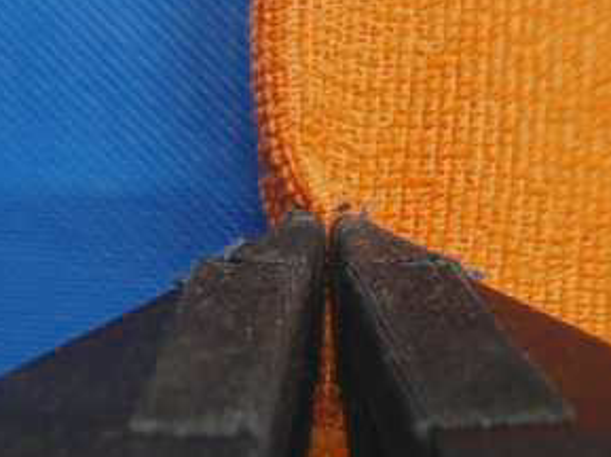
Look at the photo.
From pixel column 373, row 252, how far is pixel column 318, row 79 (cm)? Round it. Roughly 4 cm.
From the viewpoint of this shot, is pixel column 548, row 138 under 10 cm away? Nope.
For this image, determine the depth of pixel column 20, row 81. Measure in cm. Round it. Roughly 18 cm.
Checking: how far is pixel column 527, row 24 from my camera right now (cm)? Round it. Roughly 18 cm.
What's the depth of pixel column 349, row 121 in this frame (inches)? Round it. Roughly 7 in.
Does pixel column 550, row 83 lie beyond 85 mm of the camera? Yep.
